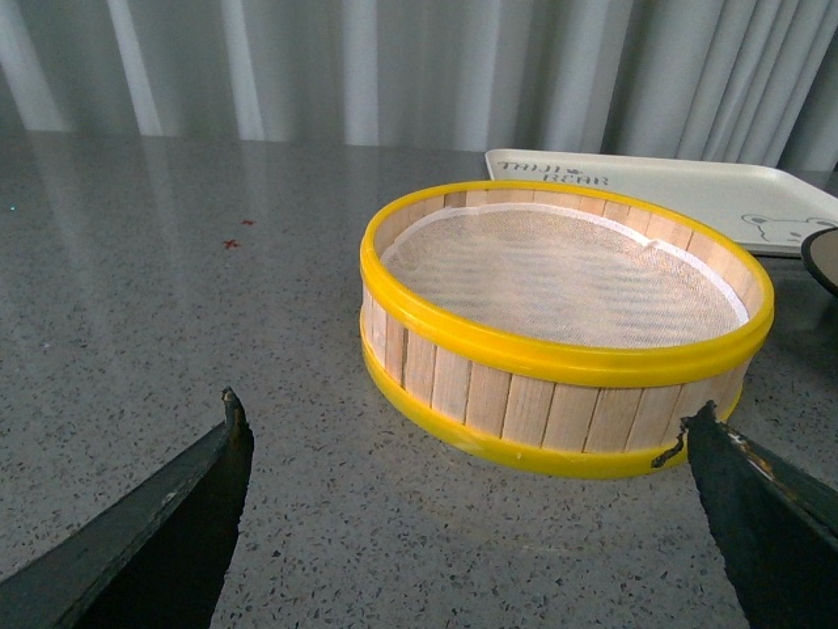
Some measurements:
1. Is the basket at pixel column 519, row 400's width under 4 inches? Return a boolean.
False
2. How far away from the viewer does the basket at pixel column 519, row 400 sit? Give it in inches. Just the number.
8.6
